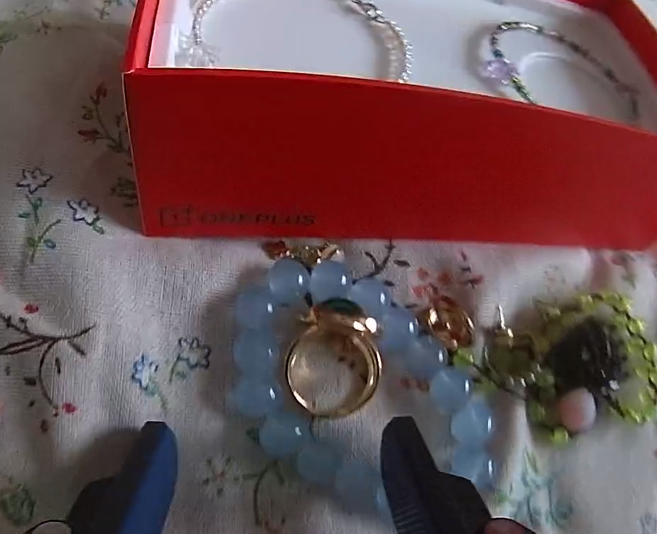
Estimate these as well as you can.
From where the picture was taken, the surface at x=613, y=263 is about seventeen centimetres away.
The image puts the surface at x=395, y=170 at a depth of twelve centimetres.
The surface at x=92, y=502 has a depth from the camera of eight centimetres.
